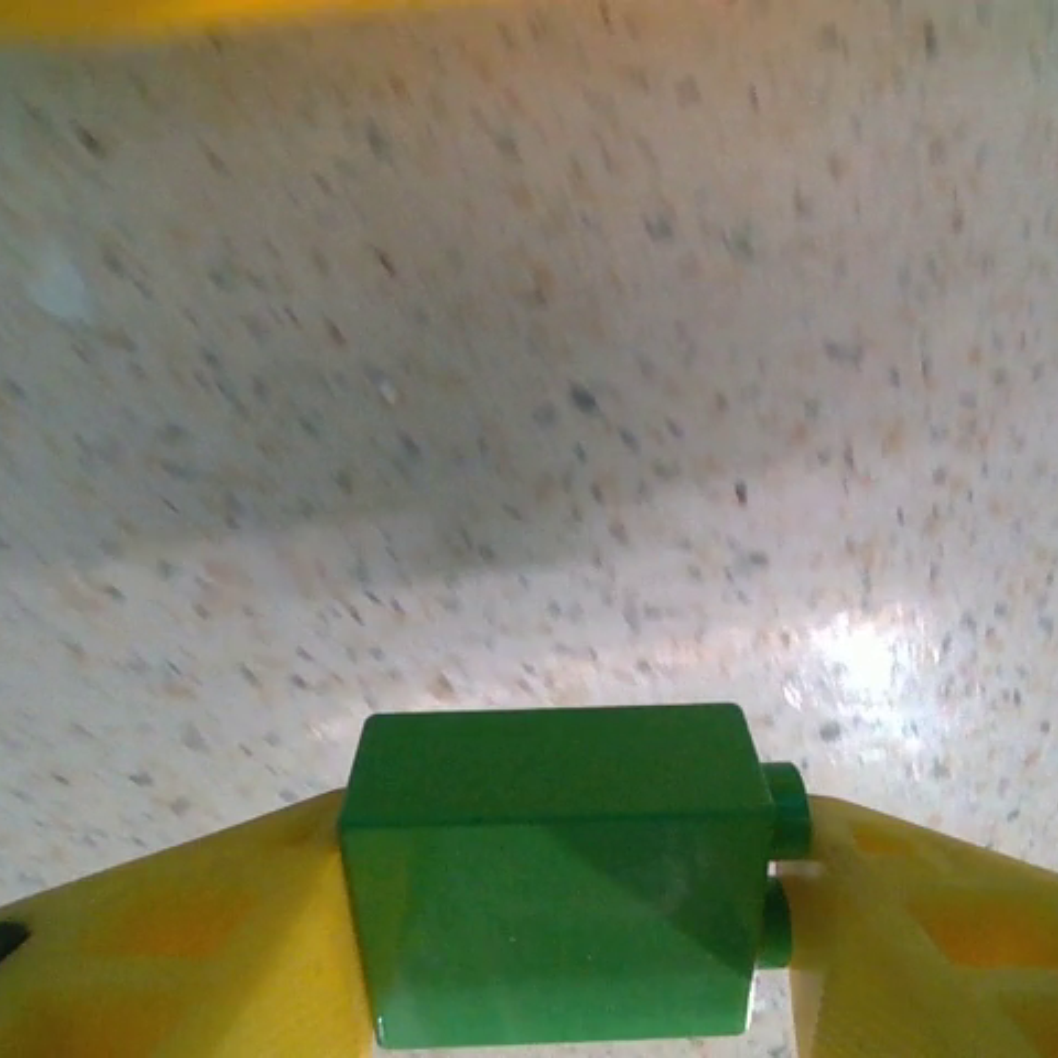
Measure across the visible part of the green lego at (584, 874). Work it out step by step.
Real span ≈ 3.8 cm
Edges: (349, 883), (767, 868)
Span in pixels = √((767 - 349)² + (883 - 868)²) = 418 px
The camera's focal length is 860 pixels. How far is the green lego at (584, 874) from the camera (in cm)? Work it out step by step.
Depth = focal length × real span / span in pixels = 860 × 3.8 / 418 = 7.8 cm
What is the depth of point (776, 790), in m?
0.081
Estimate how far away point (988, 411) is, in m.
0.136
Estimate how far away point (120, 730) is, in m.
0.136
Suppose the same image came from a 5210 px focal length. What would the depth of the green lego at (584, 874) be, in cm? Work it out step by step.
Depth = focal length × real span / span in pixels = 5210 × 3.8 / 418 = 47.4 cm
